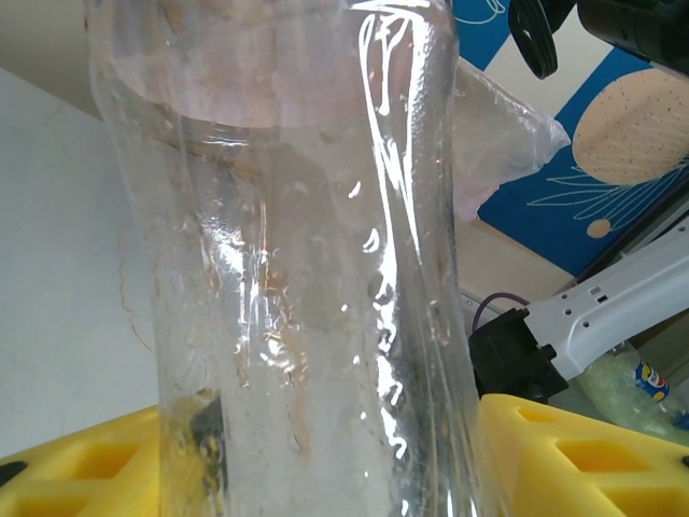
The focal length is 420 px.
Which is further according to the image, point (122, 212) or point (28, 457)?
point (122, 212)

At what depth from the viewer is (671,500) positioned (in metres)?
0.058

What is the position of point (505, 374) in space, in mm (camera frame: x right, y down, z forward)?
(147, 106, 385)

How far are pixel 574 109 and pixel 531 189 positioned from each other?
0.126 m

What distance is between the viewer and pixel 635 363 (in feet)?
2.401

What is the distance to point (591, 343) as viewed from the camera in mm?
367

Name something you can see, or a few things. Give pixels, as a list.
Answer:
- clear bottle (292, 270)

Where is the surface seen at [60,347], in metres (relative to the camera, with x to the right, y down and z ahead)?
(-0.212, 0.067, 0.313)

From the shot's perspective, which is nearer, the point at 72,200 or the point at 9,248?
the point at 9,248

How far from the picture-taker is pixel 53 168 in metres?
0.444

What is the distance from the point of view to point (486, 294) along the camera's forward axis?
2.512 feet

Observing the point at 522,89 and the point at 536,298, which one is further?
the point at 536,298

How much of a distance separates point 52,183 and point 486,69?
1.748 feet

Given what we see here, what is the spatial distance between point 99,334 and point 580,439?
356mm

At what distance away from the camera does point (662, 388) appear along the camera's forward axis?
745mm

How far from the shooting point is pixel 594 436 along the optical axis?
0.231 feet

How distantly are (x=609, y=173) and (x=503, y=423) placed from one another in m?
0.684

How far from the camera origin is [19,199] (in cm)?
39.2
